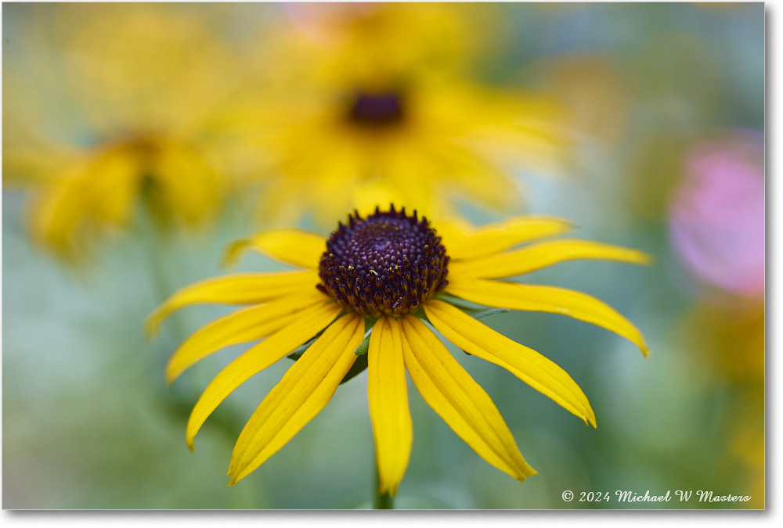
**Any idea how wide the flower disc florets located at (384, 264) is? In metres, please. Round it. Number only.**
0.02

**How long is the yellow flower located at (390, 328) in reality? In metres, please. Round it. Number only.**
0.07

**Which object lies further away from the lens, the flower disc florets located at (384, 264) or the out-of-focus flower head located at (722, 213)?**
out-of-focus flower head

**Length of the yellow petal located at (546, 303)? In metres, please. Round it. Number only.**
0.03

**What depth does the camera see the yellow petal located at (546, 303) at? In metres, please. Round it. Number only.**
0.14

